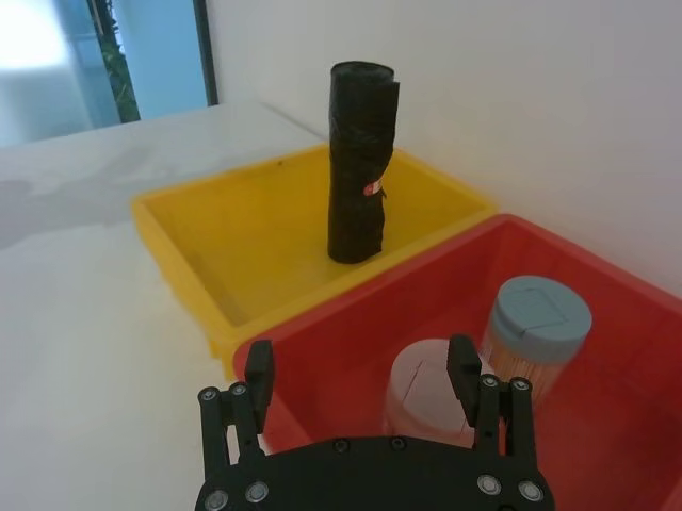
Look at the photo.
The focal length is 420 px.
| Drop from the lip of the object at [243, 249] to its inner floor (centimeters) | 7.0 |
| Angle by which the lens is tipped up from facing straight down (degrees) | 51 |
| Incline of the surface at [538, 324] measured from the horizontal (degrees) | 5 |
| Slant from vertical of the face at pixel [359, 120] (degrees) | 2 |
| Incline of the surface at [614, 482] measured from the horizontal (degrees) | 1 |
